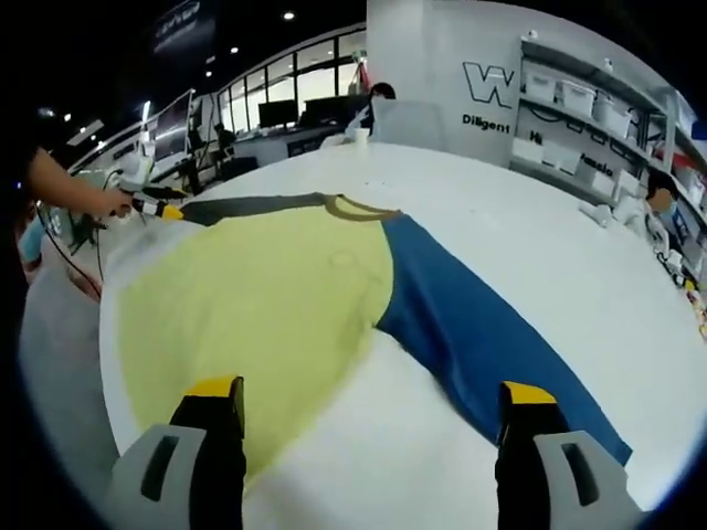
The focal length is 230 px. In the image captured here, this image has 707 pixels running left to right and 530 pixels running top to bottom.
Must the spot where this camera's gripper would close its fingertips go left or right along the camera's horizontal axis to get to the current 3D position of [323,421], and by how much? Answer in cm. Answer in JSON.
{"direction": "left", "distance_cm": 4.1}

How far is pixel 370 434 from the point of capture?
0.131 meters

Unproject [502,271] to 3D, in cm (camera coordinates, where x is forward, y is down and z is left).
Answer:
(25.8, -0.7, -17.0)

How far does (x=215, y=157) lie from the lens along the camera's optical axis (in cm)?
355.2

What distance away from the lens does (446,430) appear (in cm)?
12.9

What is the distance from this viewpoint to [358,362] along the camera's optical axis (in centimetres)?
17.5

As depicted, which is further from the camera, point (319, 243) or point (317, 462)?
point (319, 243)

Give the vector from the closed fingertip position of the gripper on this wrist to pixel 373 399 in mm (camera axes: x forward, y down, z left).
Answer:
(24, 33, 6)

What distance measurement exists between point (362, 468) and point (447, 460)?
5.6cm

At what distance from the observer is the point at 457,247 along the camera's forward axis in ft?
0.967

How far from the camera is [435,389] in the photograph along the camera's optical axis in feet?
0.510

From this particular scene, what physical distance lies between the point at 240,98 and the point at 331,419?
6.720 meters

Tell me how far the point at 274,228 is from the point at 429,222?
0.784ft

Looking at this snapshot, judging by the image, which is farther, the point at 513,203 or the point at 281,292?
the point at 513,203

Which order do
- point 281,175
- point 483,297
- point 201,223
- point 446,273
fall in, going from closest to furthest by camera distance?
point 483,297
point 446,273
point 201,223
point 281,175

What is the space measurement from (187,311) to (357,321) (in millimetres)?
196

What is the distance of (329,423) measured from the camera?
13.7 centimetres

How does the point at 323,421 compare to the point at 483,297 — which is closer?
the point at 323,421

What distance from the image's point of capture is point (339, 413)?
0.144 meters

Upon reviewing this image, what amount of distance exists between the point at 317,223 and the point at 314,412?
0.872 feet

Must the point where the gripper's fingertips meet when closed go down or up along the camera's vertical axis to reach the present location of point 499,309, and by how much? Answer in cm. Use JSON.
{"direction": "up", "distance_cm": 2.2}

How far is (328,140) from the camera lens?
5.647 ft

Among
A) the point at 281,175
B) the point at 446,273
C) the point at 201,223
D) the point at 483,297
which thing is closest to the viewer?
the point at 483,297

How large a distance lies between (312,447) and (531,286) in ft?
0.928

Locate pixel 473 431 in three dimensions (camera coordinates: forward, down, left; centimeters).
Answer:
(12.6, 10.9, -7.6)

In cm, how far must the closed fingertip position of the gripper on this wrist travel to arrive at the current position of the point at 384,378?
4.4

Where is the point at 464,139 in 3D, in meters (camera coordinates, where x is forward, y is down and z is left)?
(2.030, -1.464, -1.052)
